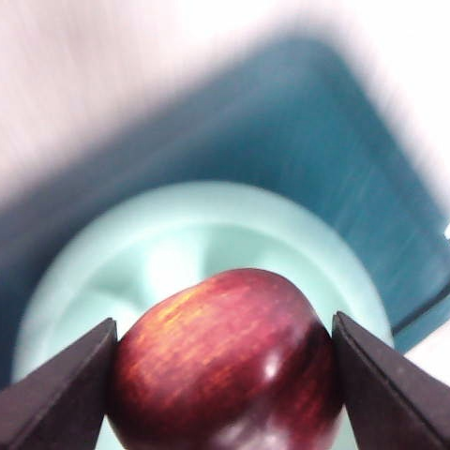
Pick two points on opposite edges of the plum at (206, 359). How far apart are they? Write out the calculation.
Actual span: about 5.5 cm
Opposite edges: (116, 359), (335, 359)
Apparent span = 335 - 116 = 219 px
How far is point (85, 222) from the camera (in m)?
0.19
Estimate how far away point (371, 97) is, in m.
0.21
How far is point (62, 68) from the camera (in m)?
0.20
